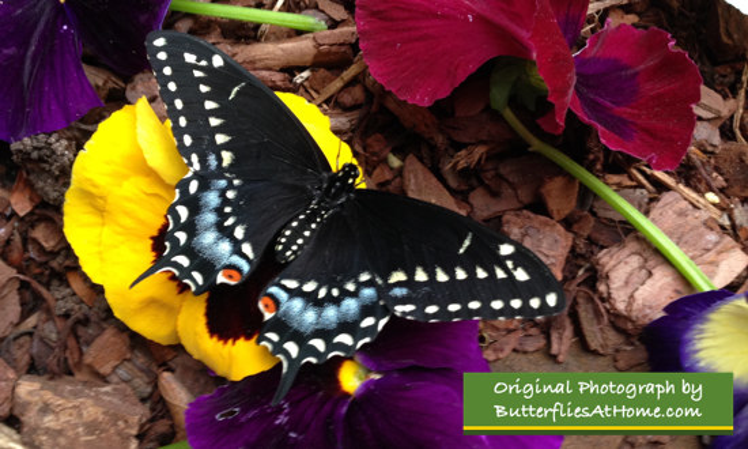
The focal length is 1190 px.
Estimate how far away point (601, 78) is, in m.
0.22
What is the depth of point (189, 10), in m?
0.23
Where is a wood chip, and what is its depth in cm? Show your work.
Pixel: (298, 51)
Edges: (222, 49), (355, 40)
Apparent size = √((355 - 222)² + (49 - 40)²) = 133 px
True size ≈ 2.6 cm
Distance = focal length · true size / apparent size = 1190 · 2.6 / 133 = 23.3 cm
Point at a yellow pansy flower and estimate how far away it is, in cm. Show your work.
Pixel: (138, 227)
Edges: (127, 108), (219, 374)
Apparent size = √((219 - 127)² + (374 - 108)²) = 281 px
True size ≈ 5.0 cm
Distance = focal length · true size / apparent size = 1190 · 5.0 / 281 = 21.2 cm
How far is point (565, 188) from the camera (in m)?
0.23
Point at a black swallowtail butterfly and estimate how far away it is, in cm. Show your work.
Pixel: (316, 223)
Edges: (148, 56), (552, 313)
Apparent size = √((552 - 148)² + (313 - 56)²) = 479 px
True size ≈ 8.1 cm
Distance = focal length · true size / apparent size = 1190 · 8.1 / 479 = 20.1 cm
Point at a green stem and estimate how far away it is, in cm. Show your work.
Pixel: (618, 206)
Edges: (501, 110), (716, 287)
Apparent size = √((716 - 501)² + (287 - 110)²) = 278 px
True size ≈ 5.2 cm
Distance = focal length · true size / apparent size = 1190 · 5.2 / 278 = 22.3 cm
